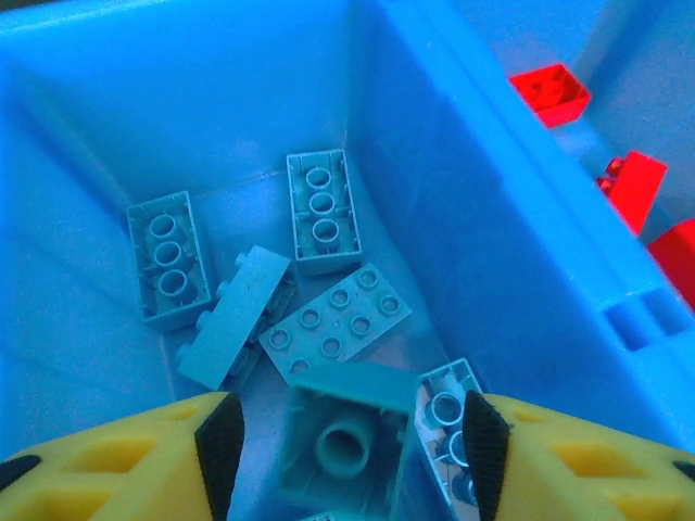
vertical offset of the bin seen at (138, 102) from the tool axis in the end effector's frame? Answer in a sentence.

The TCP, moving up or down in the gripper frame to center on the bin seen at (138, 102), needs to go 5.2 cm up.

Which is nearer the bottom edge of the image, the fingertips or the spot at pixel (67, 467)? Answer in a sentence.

The spot at pixel (67, 467) is nearer the bottom of the image than the fingertips.

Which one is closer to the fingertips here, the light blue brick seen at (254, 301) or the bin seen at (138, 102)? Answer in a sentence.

Of the light blue brick seen at (254, 301) and the bin seen at (138, 102), the manipulator's fingertips sit nearer to the light blue brick.

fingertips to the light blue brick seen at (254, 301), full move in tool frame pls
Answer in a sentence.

In the end effector's own frame, reaching the light blue brick seen at (254, 301) takes a move of 4.2 cm left, 2.5 cm down and 8.4 cm forward.

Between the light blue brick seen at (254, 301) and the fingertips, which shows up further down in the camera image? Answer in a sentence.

In the camera image, the fingertips appear further down.

